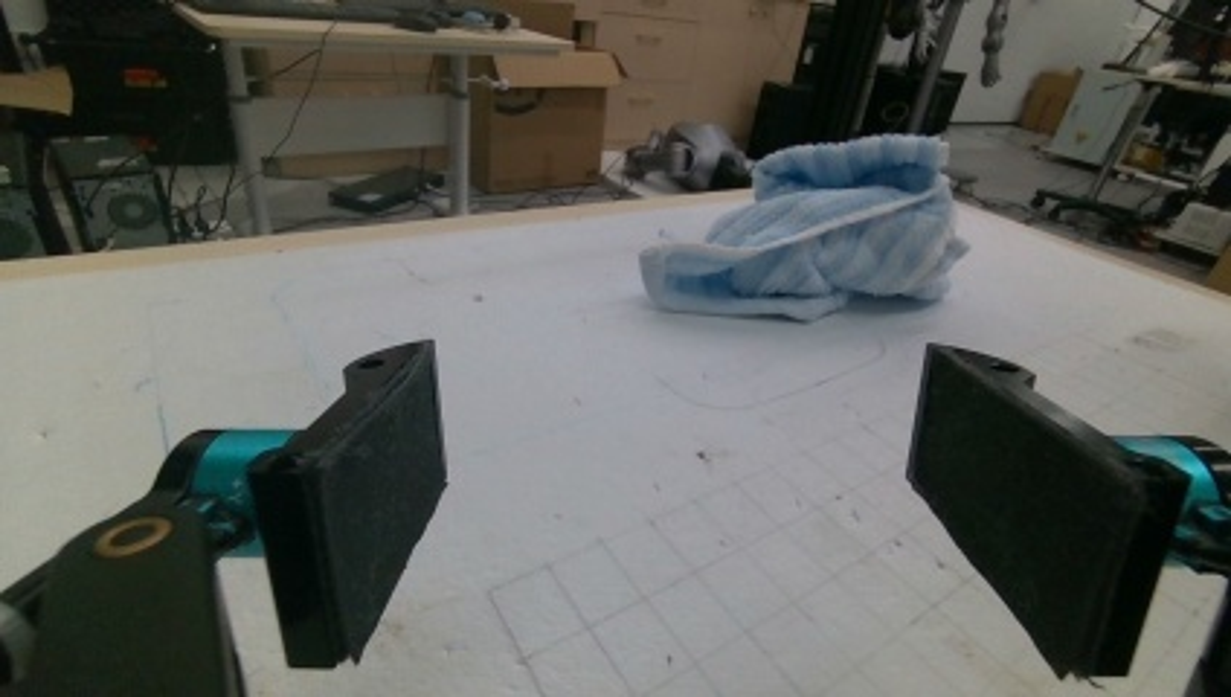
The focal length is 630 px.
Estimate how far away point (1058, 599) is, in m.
0.07
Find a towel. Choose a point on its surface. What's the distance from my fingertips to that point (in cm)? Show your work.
Where the fingertips would meet: pixel (669, 390), depth ≈ 11.4 cm
Towel: pixel (823, 230), depth ≈ 33.7 cm
Ahead = object depth - fingertip depth = 33.7 - 11.4 = 22.3 cm
Right of the fingertips ≈ 10.1 cm
Down from the fingertips ≈ -7.0 cm
Total distance = sqrt(ahead^2 + right^2 + down^2) = sqrt(22.3^2 + 10.1^2 + (-7.0)^2) = 25.5 cm
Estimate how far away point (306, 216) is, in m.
2.02
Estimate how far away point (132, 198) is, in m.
1.29
